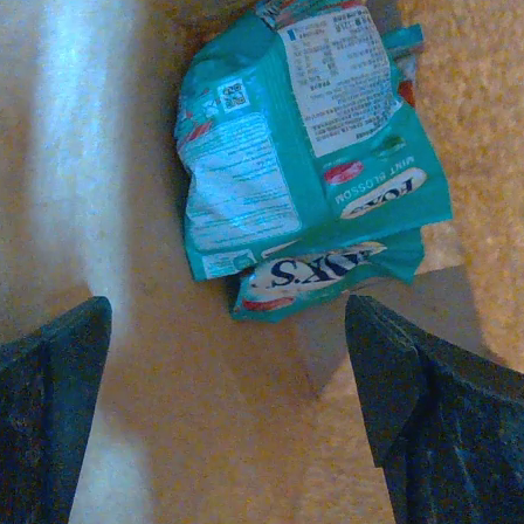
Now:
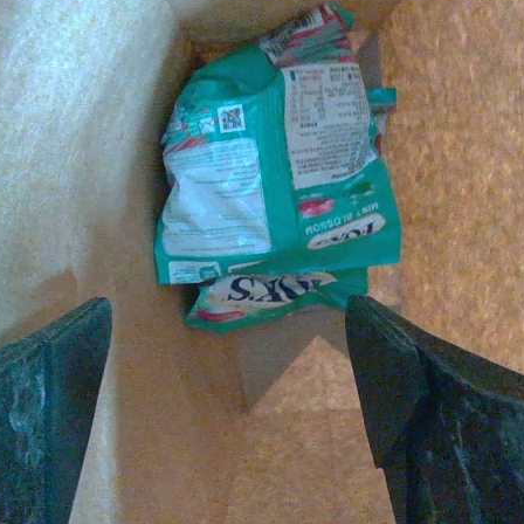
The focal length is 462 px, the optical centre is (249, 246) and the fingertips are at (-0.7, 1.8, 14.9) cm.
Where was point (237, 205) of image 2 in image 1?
[257, 186]
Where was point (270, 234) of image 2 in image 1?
[298, 210]
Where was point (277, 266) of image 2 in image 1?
[315, 243]
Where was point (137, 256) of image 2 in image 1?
[165, 256]
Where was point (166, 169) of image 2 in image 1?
[182, 162]
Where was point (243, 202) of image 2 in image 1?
[263, 182]
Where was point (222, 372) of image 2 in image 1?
[281, 360]
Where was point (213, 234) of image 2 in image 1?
[239, 221]
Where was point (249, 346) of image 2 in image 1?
[309, 330]
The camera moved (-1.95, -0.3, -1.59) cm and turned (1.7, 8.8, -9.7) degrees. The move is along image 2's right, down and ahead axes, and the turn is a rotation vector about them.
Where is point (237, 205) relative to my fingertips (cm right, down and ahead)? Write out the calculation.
Match in image 1: (257, 186)
Lens distortion: small
With the camera's turn undone = (257, 186) rotated by (-1.7, -8.8, 9.7) degrees = (195, 196)
Parallax in x = 195 - 237 = -42 px
Pixels from centre = 195 - 249 = -54 px
Depth = (focal length × move right - pixels from centre × move ahead) / parallax = (462 × (-1.95) - (-54) × (-1.59)) / (-42) = (-900.9 - 85.86) / (-42) = -986.76 / (-42) = 23.5 cm
Right of the camera = (x - centre x) × depth / focal length = (237 - 249) × 23.5 / 462 = -0.6 cm
Down from the camera = (y - centre y) × depth / focal length = (205 - 246) × 23.5 / 462 = -2.1 cm
From the fingertips = (right, down, depth) - fingertips = (-0.6, -2.1, 23.5) - (-0.7, 1.8, 14.9) = (0.1, -3.9, 8.6) cm
Would closing now pinch that exact spot? no
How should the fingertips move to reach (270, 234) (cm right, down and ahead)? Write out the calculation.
Match in image 1: (298, 210)
Lens distortion: small
With the camera's turn undone = (298, 210) rotated by (-1.7, -8.8, 9.7) degrees = (231, 227)
Parallax in x = 231 - 270 = -39 px
Pixels from centre = 231 - 249 = -18 px
Depth = (focal length × move right - pixels from centre × move ahead) / parallax = (462 × (-1.95) - (-18) × (-1.59)) / (-39) = (-900.9 - 28.62) / (-39) = -929.52 / (-39) = 23.8 cm
Right of the camera = (x - centre x) × depth / focal length = (270 - 249) × 23.8 / 462 = 1.1 cm
Down from the camera = (y - centre y) × depth / focal length = (234 - 246) × 23.8 / 462 = -0.6 cm
From the fingertips = (right, down, depth) - fingertips = (1.1, -0.6, 23.8) - (-0.7, 1.8, 14.9) = (1.8, -2.4, 8.9) cm
Would closing now pinch that exact spot? no
